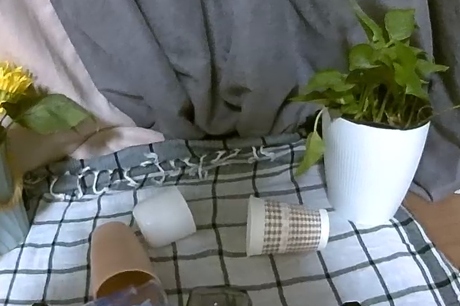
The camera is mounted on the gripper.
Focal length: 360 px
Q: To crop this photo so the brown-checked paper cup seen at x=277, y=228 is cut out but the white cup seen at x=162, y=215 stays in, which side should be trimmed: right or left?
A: right
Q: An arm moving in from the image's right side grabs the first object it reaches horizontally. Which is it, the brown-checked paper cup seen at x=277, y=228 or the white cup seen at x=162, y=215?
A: the brown-checked paper cup
